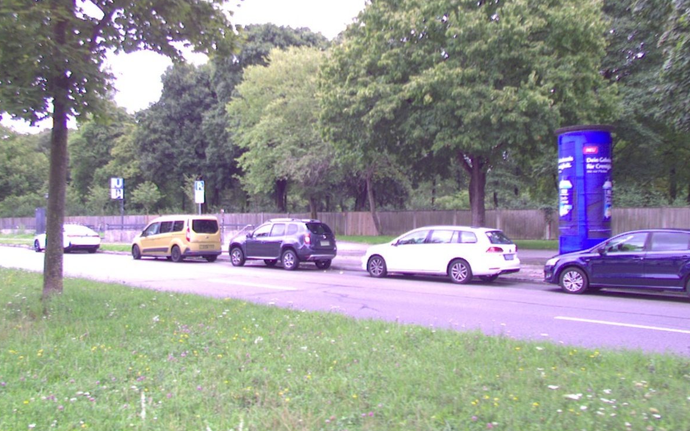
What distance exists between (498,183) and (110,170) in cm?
4482

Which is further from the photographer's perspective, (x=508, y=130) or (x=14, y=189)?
(x=14, y=189)

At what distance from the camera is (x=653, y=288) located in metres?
11.9

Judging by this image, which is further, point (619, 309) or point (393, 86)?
point (393, 86)

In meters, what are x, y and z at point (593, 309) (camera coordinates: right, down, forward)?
(4.55, 1.67, 10.78)

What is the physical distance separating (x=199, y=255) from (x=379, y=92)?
9103 millimetres

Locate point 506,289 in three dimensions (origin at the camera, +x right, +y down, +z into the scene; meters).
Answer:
(3.89, 1.75, 14.21)

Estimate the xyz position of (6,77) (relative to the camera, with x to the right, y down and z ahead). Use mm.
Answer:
(-5397, -2141, 9259)

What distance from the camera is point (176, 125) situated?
6187cm

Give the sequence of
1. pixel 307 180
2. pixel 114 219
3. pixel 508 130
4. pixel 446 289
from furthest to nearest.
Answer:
pixel 114 219
pixel 307 180
pixel 508 130
pixel 446 289

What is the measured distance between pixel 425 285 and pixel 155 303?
8.11 meters

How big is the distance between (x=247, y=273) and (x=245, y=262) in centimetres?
131

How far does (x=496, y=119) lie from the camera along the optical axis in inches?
776

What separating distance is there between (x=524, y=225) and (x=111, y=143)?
57.9 m

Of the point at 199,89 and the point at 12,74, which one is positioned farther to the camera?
the point at 199,89

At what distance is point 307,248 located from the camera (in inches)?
736

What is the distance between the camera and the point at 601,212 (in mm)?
15767

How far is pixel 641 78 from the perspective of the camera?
33465mm

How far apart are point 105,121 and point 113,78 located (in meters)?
2.42

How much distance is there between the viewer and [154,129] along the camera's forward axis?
5998 cm

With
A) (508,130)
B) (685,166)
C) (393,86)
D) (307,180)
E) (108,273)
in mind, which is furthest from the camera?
(685,166)

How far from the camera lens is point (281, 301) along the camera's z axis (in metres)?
11.4

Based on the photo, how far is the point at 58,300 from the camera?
7.95 metres
